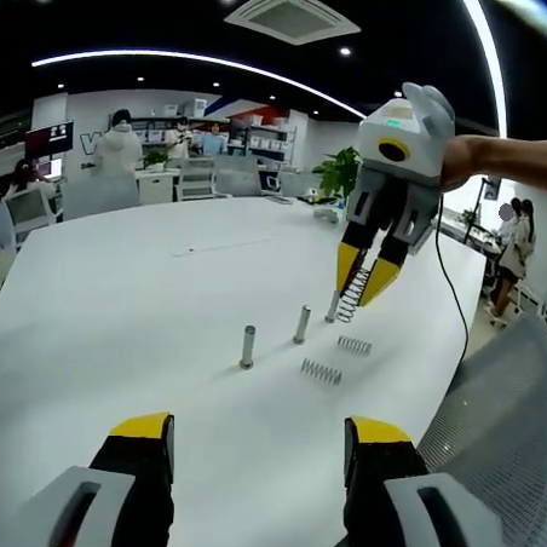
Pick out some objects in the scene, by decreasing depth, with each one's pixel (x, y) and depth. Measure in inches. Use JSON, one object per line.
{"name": "green potted plant", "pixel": [155, 159], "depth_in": 117.1}
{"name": "white office chair", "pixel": [195, 180], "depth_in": 110.9}
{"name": "white office chair", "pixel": [232, 176], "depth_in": 85.5}
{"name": "white office chair", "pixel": [86, 196], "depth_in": 37.0}
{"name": "green potted plant", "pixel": [338, 173], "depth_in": 32.3}
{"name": "metal cylindrical pin", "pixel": [299, 338], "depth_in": 13.9}
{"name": "metal cylindrical pin", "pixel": [246, 362], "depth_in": 11.8}

